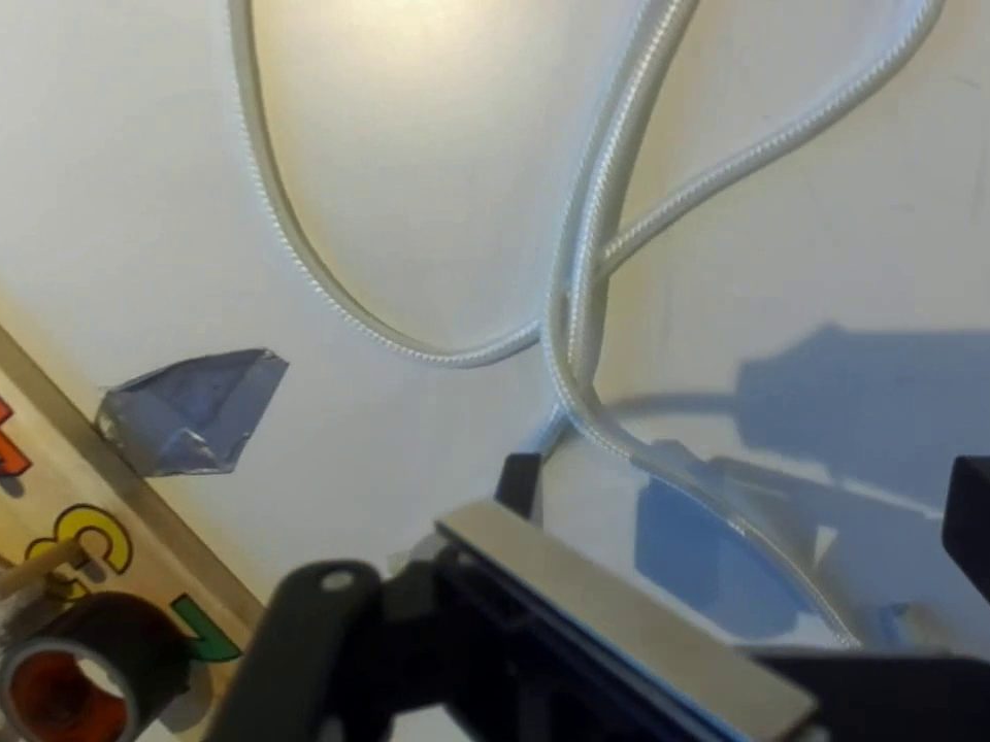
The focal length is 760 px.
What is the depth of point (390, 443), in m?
0.244
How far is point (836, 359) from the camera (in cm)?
22.6
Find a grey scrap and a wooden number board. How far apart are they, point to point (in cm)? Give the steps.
Grey scrap: pixel (198, 413), depth ≈ 24.6 cm
Wooden number board: pixel (35, 402), depth ≈ 23.8 cm
Gap across the image ≈ 4.7 cm
Depth gap = 24.6 - 23.8 = 0.8 cm
Distance = √(gap across the image² + depth gap²) = √(4.7² + 0.8²) = 4.8 cm
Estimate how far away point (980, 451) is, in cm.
23.0
